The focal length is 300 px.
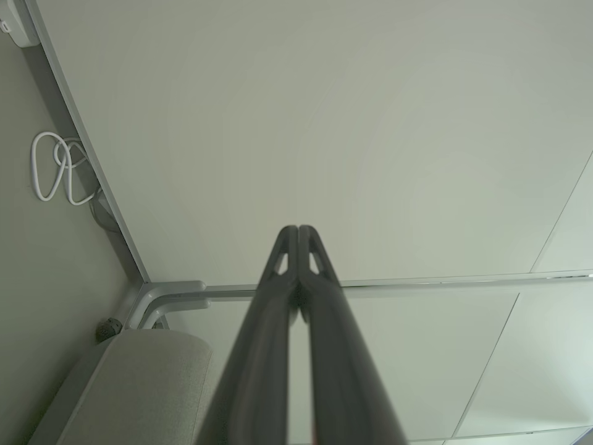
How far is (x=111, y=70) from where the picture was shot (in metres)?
0.61

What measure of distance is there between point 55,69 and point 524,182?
108.8cm

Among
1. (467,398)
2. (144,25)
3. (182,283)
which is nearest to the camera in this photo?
(144,25)

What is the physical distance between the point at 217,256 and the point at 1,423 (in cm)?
53.9

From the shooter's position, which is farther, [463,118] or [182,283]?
[182,283]

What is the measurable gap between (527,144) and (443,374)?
95.0 centimetres

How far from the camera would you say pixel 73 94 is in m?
0.63

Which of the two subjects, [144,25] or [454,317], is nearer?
[144,25]

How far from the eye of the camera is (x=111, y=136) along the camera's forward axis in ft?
2.24

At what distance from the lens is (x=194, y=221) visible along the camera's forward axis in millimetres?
817

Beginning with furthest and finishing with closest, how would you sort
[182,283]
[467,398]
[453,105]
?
1. [467,398]
2. [182,283]
3. [453,105]

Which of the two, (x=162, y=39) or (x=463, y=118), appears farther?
(x=463, y=118)

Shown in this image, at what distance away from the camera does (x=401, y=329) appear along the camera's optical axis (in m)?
1.05

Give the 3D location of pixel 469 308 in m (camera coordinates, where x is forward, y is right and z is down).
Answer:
(0.978, 0.569, 0.282)

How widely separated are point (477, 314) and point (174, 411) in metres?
0.94

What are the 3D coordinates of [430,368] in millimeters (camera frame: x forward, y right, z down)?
(1173, 524, 570)

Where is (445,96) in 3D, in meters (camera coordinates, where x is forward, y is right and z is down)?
(0.625, 0.320, -0.271)

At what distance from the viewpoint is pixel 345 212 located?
0.80 meters

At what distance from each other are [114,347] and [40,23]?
67.2 cm

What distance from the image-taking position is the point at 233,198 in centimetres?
77.8

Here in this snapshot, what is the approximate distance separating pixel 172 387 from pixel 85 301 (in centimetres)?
36.2

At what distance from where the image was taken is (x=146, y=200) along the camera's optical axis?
78.1 cm

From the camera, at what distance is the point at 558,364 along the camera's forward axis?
1.15 metres
